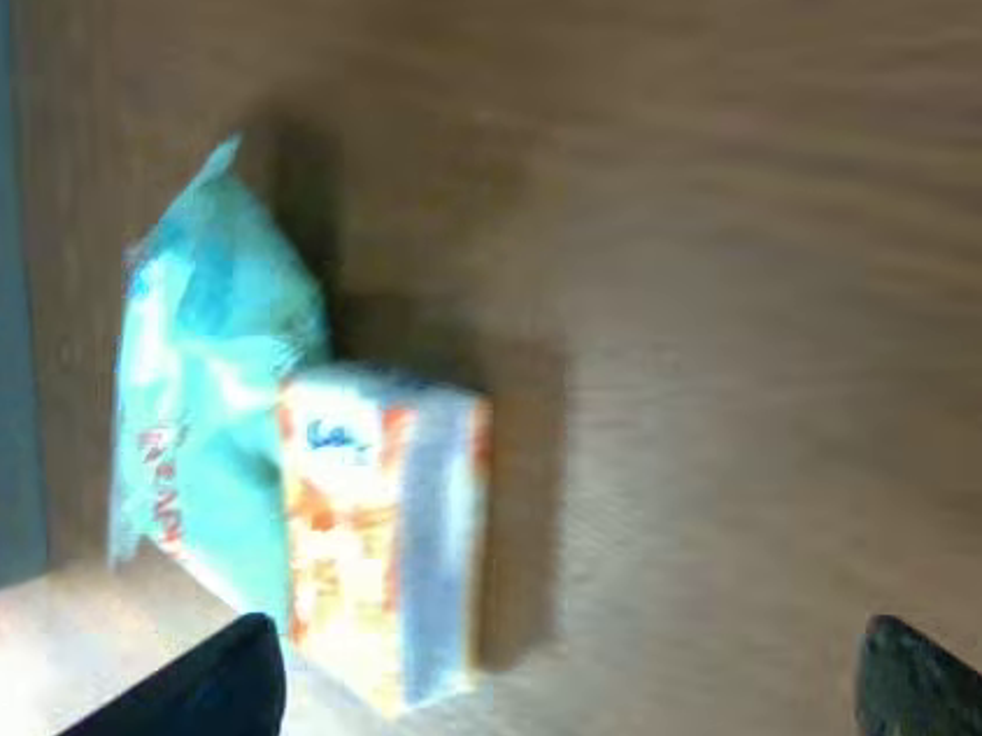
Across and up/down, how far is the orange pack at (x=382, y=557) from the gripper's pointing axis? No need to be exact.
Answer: 4 centimetres to the left, 3 centimetres down
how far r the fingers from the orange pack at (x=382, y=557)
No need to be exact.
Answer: 8 centimetres
